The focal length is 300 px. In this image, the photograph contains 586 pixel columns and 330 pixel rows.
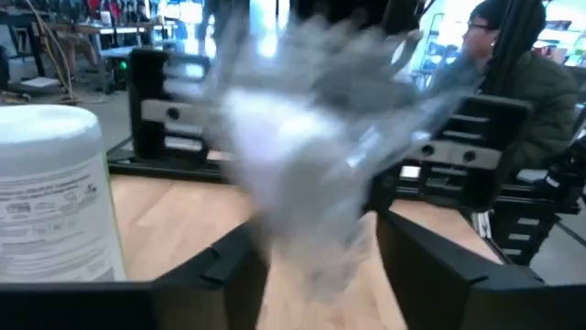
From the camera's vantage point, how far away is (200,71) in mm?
138

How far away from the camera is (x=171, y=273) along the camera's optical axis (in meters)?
0.062

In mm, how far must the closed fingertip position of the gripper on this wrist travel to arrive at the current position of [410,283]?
38

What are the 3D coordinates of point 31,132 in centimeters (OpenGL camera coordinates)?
(-21.1, 2.8, -23.5)

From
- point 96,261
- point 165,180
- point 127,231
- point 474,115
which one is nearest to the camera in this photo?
point 474,115

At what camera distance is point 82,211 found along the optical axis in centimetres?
27.2

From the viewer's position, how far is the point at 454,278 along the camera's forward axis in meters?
0.062

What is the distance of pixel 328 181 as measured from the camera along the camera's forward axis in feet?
0.239

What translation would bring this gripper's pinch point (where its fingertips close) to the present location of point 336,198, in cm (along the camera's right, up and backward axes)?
(0.0, 1.2, 3.6)

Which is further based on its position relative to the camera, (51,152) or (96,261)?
(96,261)

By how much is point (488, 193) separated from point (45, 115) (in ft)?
1.151

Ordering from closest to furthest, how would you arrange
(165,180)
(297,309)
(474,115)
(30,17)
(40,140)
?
(474,115)
(40,140)
(297,309)
(165,180)
(30,17)

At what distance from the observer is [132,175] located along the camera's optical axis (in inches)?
23.72

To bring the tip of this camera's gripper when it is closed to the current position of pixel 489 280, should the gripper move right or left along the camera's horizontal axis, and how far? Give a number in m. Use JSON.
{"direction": "right", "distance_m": 0.028}

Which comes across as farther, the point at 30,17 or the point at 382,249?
the point at 30,17

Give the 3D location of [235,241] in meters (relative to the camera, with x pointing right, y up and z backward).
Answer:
(-0.016, -0.019, -0.078)

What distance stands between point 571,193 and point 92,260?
2.856 ft

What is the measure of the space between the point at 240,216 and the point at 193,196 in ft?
0.359

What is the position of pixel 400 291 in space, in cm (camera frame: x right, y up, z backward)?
(3.1, -3.6, -8.7)

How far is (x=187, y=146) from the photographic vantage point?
0.498ft

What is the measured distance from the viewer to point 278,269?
0.415 metres

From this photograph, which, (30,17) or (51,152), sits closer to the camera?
(51,152)

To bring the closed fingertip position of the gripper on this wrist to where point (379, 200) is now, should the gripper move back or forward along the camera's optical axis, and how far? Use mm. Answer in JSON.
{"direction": "forward", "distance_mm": 24}

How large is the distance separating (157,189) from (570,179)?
85.7cm

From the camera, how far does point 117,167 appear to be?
0.599m

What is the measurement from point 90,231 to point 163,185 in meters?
0.304

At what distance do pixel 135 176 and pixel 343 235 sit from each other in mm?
624
